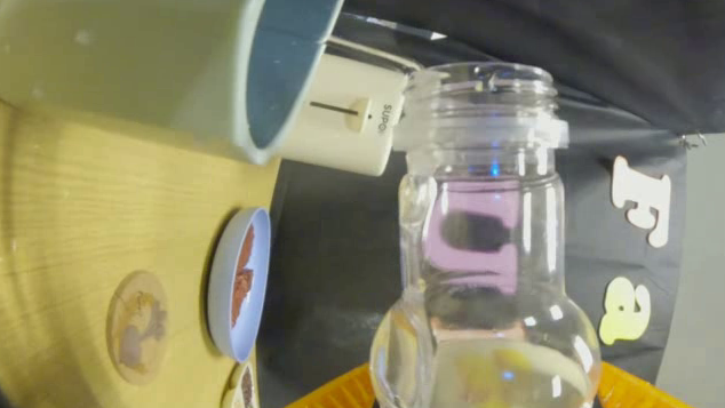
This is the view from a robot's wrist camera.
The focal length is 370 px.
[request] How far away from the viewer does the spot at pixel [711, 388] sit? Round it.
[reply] 0.82 m
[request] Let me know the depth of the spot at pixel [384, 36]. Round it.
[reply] 0.86 m
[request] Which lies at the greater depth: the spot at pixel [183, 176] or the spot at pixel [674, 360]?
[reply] The spot at pixel [674, 360]
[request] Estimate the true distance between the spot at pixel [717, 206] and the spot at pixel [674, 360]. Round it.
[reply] 0.78 m
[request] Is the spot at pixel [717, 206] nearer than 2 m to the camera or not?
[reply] Yes
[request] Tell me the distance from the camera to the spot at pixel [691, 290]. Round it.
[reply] 1.02 m
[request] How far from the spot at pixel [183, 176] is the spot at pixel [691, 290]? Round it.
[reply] 1.65 m
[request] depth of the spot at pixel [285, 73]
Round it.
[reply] 0.10 m
